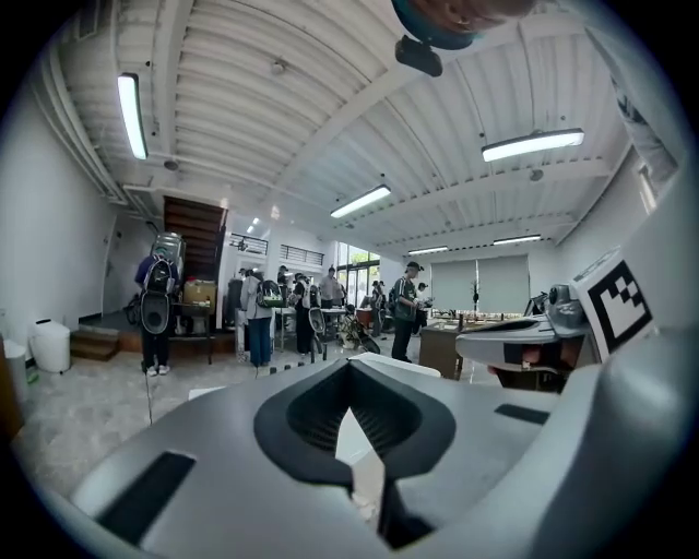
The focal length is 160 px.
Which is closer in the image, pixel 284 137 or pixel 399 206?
pixel 284 137

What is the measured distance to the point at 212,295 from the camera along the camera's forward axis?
2.38m

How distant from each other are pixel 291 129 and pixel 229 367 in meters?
3.25

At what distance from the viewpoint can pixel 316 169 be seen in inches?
84.96

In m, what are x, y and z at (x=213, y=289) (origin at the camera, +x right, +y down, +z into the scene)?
(-2.339, 0.202, 2.402)

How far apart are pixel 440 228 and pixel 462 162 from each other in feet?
7.35

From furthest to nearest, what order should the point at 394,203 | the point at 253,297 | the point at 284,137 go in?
the point at 394,203
the point at 253,297
the point at 284,137

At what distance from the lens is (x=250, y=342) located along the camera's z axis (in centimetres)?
216.0

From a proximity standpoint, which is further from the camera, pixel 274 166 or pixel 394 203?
pixel 394 203

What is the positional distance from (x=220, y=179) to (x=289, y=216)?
5.127 ft

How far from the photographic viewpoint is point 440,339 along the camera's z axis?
5.917 ft

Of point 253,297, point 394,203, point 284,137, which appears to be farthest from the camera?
point 394,203

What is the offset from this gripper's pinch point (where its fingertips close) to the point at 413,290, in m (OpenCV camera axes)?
(1.005, 0.144, 2.350)

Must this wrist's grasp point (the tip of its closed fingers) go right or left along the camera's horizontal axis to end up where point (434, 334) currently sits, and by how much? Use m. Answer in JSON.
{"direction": "right", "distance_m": 1.057}

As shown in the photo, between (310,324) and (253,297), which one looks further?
(310,324)

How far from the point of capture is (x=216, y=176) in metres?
1.99

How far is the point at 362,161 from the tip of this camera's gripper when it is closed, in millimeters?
2497

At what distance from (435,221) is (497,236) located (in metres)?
1.72

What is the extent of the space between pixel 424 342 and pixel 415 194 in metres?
2.45

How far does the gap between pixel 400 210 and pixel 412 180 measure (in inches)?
29.33

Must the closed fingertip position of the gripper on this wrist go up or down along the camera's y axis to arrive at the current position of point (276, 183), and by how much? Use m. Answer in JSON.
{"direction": "up", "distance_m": 1.561}

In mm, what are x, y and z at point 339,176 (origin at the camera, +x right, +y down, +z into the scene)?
(-140, -1579, 2309)

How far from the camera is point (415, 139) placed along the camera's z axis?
59.10 inches

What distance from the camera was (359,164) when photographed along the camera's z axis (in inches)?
80.16

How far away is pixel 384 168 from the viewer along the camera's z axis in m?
2.09

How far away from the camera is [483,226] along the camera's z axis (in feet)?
10.83

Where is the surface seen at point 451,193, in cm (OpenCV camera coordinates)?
(168.8, -138.4, 226.6)
